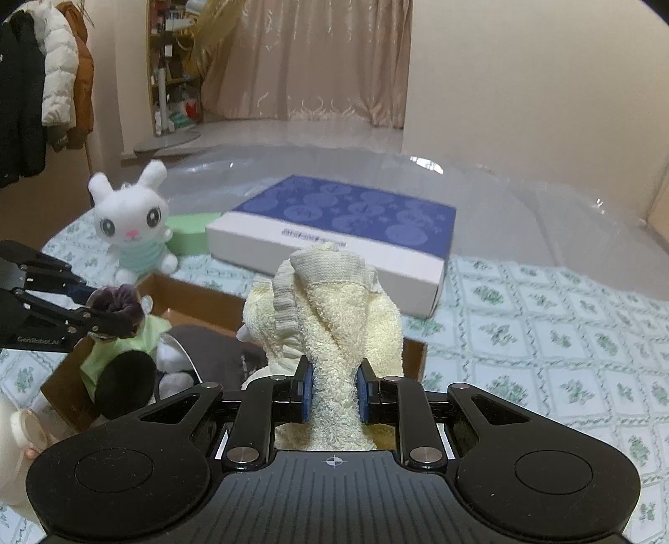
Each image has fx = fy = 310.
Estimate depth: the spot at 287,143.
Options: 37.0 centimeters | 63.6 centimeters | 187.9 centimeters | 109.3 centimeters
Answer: 109.3 centimeters
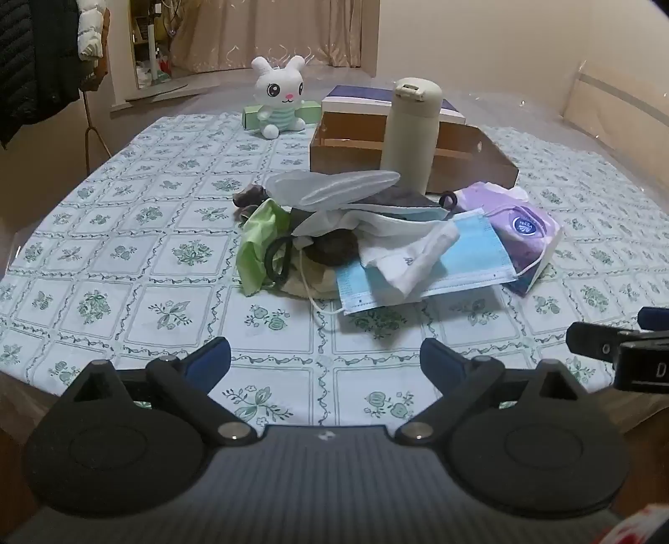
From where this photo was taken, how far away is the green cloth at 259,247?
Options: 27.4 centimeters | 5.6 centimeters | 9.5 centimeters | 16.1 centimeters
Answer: 27.4 centimeters
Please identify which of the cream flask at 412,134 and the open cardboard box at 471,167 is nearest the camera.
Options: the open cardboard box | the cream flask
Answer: the cream flask
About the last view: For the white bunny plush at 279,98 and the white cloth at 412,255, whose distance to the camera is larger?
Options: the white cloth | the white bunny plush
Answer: the white bunny plush
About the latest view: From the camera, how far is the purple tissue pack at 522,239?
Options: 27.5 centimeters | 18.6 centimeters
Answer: 27.5 centimeters
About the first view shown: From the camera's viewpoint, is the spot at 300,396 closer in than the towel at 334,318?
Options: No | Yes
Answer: Yes
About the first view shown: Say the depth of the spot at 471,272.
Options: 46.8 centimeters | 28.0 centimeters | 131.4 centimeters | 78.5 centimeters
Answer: 46.8 centimeters
